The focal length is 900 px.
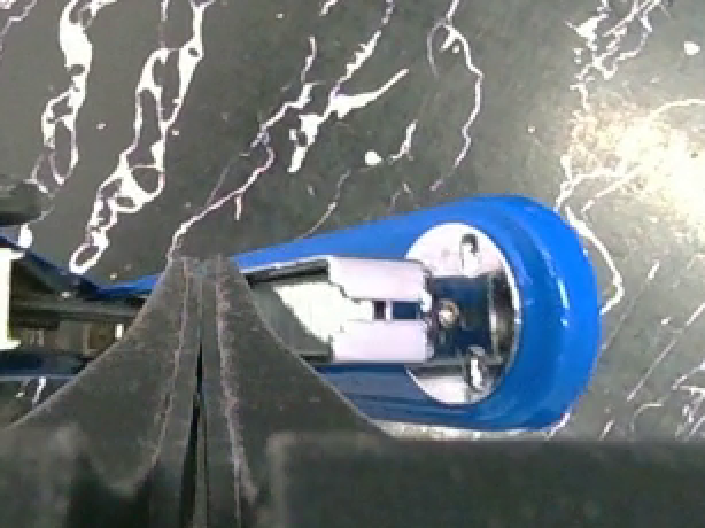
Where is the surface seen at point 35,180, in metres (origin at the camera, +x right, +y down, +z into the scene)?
(-0.154, -0.040, 0.421)

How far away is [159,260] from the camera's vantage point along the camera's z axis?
404mm

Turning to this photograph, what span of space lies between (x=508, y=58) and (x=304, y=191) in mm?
99

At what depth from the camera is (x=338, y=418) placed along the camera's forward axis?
3.38 inches

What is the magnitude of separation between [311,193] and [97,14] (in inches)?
5.49

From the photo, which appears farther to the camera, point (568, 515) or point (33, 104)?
point (33, 104)

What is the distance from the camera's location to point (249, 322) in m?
0.113

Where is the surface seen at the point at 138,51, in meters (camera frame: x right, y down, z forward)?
(-0.099, -0.099, 0.406)

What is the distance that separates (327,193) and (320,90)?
0.045m

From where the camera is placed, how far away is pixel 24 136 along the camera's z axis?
0.422 m

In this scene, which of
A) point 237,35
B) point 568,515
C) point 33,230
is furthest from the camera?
point 33,230

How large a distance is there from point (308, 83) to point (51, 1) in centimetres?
14.2

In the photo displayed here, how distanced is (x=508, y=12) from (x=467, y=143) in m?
0.055

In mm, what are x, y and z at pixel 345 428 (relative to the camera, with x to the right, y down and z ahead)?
(-1, 15, 84)

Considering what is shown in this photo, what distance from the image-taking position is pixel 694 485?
0.036m

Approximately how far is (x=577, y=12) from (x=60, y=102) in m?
0.236

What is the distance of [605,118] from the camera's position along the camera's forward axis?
357mm

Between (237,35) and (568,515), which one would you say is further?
(237,35)

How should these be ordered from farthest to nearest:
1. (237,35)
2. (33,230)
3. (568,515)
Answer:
(33,230) → (237,35) → (568,515)

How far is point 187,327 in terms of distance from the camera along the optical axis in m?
0.111

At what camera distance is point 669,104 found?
35.1 cm

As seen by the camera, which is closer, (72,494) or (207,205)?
(72,494)

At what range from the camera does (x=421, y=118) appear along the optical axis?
374 mm
